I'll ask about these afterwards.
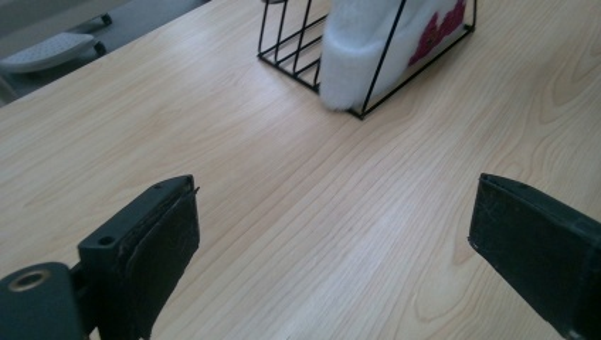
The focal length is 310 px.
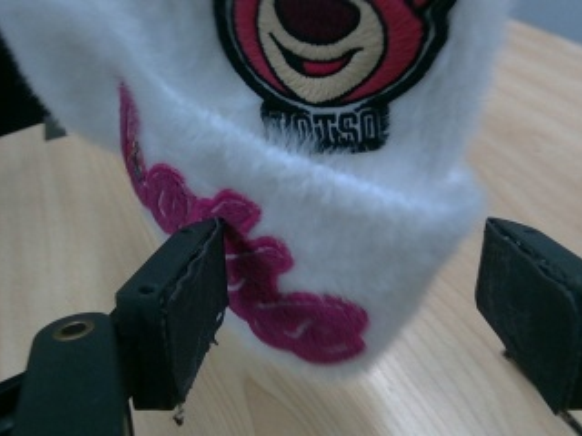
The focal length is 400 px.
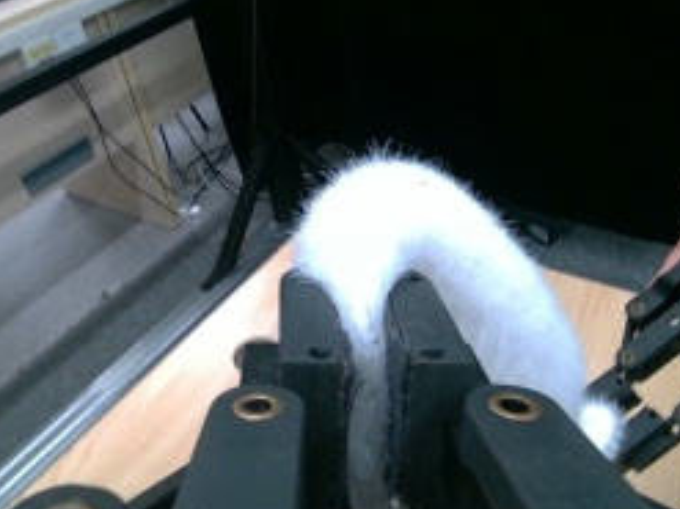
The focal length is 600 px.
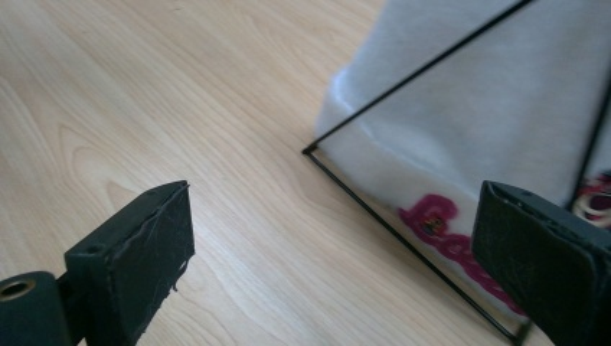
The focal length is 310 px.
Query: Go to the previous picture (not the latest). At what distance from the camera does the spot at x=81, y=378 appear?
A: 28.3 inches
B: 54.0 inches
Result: B
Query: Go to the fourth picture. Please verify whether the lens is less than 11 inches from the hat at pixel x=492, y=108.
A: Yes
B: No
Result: A
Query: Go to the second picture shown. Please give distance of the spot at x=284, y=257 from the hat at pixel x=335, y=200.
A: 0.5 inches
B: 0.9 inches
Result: B
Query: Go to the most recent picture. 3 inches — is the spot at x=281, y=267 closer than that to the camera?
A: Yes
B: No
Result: B
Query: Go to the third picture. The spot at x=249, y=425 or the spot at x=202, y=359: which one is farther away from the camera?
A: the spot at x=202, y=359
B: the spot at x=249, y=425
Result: A
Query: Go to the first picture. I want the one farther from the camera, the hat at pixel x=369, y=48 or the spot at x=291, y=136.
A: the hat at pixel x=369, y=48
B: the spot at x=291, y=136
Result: B
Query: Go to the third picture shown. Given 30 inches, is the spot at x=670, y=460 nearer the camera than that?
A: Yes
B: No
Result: A
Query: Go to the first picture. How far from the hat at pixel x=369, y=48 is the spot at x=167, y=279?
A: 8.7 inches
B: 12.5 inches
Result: A
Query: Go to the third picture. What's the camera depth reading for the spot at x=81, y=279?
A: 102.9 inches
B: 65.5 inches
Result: B
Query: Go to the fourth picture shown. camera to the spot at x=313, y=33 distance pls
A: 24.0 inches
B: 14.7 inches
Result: B
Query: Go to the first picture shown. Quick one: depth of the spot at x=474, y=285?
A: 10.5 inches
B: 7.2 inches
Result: B
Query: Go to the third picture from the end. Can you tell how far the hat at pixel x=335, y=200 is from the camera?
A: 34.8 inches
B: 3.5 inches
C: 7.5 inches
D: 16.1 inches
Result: B
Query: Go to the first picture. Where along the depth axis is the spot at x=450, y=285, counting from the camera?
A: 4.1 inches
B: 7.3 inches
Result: B
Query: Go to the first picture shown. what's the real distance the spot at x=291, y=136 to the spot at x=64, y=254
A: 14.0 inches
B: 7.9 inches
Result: B
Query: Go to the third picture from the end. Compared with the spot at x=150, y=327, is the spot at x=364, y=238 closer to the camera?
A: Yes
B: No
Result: B
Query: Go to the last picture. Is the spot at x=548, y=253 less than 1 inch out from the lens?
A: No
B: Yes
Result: A
